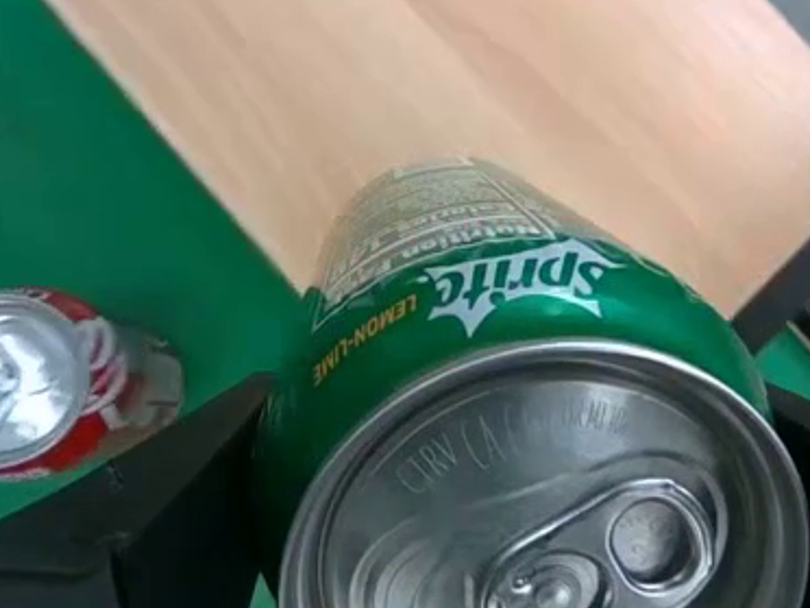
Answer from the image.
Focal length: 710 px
Mirror the photo across its vertical centre line. From the red Coca-Cola can located at <42, 384>, which way is the green Sprite can located at <530, 493> now, left or right?
a) left b) right
Answer: a
Which image direction, left or right, takes a centred tool away from the green Sprite can located at <530, 493>?
a) left b) right
Answer: a
Sorting items by how far they are from the camera, closest first, does the red Coca-Cola can located at <42, 384> come after the green Sprite can located at <530, 493>?
a) no b) yes
Answer: b
With a depth crop keeping only points farther than some threshold, which of the green Sprite can located at <530, 493> or the red Coca-Cola can located at <42, 384> could be kept while the other is removed?
a) the green Sprite can b) the red Coca-Cola can
Answer: b
